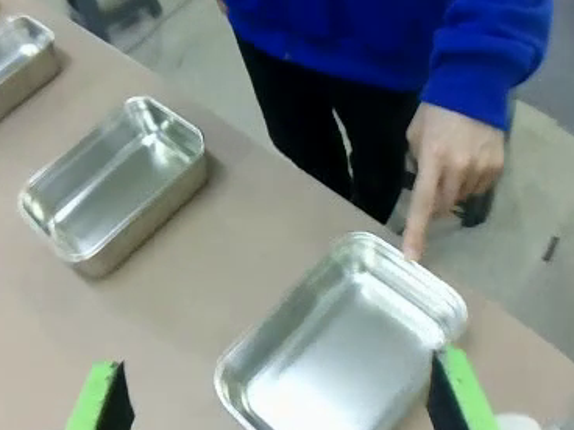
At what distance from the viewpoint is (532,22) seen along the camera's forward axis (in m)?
0.425

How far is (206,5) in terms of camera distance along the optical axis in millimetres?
2314

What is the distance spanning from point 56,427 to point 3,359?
0.320 feet

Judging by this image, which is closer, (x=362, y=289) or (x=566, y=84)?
(x=362, y=289)

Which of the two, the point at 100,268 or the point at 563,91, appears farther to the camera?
the point at 563,91

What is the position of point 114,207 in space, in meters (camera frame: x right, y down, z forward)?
(-0.184, -0.007, 0.583)

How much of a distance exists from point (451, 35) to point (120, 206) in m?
0.374

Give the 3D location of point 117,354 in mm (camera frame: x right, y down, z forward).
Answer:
(-154, 129, 492)

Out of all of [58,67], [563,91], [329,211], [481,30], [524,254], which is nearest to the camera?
[481,30]

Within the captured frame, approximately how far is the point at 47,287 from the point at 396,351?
348mm

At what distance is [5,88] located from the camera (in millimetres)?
659

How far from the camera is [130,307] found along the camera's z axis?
20.37 inches

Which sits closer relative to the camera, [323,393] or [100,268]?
[323,393]

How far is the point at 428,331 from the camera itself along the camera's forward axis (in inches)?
18.66

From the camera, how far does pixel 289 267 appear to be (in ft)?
1.719

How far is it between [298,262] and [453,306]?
0.507 feet

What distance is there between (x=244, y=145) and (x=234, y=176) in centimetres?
4.2

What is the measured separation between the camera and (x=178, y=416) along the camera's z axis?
456 mm

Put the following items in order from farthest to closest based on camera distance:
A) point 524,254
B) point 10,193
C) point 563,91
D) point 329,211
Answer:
1. point 563,91
2. point 524,254
3. point 10,193
4. point 329,211

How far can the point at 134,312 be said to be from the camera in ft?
1.687

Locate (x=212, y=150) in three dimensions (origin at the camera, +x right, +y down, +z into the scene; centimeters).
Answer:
(-8.1, -7.1, 61.2)

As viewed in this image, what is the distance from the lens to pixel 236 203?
57.0 centimetres

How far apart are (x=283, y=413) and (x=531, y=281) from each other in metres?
1.170
